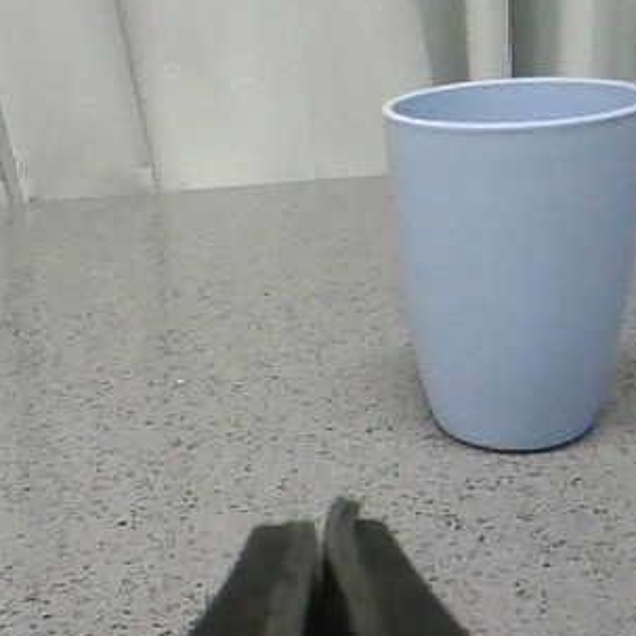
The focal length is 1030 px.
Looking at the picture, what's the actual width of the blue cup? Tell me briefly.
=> Just about 6.7 cm.
